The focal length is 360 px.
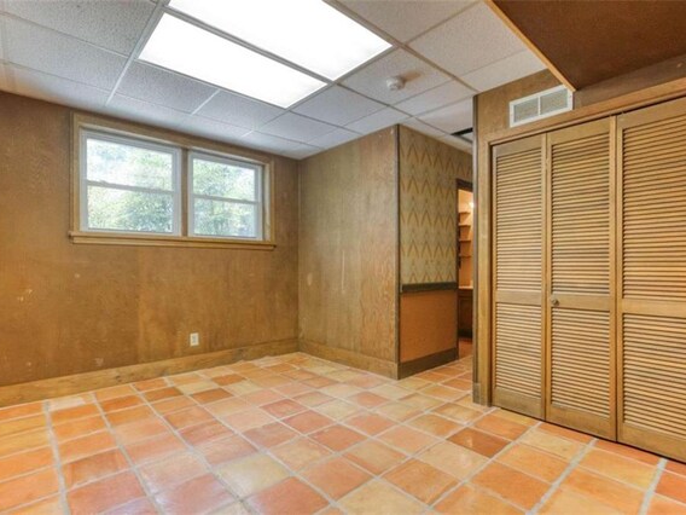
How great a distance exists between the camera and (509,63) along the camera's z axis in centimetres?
265

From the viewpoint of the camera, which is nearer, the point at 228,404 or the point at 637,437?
the point at 637,437

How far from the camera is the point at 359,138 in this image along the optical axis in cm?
419

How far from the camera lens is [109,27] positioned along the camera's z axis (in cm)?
215

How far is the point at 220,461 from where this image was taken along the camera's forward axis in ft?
6.97

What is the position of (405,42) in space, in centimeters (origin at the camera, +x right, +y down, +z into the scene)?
(40, -140, 239)

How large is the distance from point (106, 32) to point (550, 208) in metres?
3.17

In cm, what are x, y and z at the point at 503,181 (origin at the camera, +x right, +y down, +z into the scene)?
(126, -60, 293)

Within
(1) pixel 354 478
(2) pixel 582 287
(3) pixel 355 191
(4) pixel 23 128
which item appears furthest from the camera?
(3) pixel 355 191

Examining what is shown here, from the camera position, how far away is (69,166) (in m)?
3.23

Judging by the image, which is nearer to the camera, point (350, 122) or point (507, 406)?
point (507, 406)

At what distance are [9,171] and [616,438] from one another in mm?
4942

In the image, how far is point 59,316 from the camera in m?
3.17

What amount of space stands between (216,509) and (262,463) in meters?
0.43

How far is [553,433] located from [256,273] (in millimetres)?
3389

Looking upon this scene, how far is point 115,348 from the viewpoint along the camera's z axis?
3454mm

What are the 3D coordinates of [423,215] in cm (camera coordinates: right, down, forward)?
(89, -46, 407)

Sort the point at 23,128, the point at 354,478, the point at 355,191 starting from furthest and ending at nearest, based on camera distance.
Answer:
the point at 355,191 → the point at 23,128 → the point at 354,478

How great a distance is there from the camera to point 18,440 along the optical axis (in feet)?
7.64

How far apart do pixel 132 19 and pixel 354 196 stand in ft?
8.68

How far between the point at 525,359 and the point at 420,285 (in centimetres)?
141

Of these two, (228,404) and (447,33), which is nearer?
(447,33)

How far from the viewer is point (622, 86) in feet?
7.86
